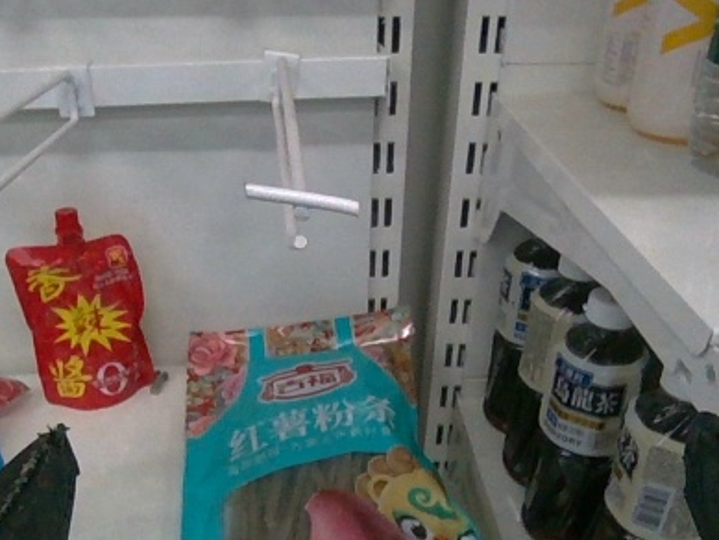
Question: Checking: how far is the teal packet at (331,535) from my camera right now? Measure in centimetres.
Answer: 44

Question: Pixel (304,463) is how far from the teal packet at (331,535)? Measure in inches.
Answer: 3

